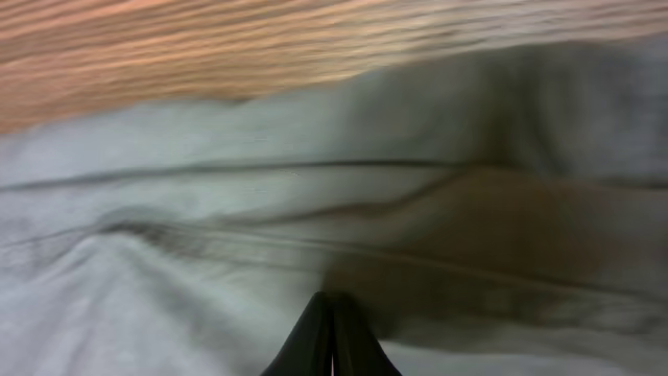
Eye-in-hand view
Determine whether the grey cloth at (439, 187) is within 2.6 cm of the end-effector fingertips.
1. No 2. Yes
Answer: 1
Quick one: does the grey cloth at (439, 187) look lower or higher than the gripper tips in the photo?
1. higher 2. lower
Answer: 1
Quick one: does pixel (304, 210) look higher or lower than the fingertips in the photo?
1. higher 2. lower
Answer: 1
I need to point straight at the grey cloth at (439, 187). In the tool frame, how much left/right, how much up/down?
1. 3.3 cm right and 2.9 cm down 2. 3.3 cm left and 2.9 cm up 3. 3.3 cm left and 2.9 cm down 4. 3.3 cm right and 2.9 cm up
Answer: 4
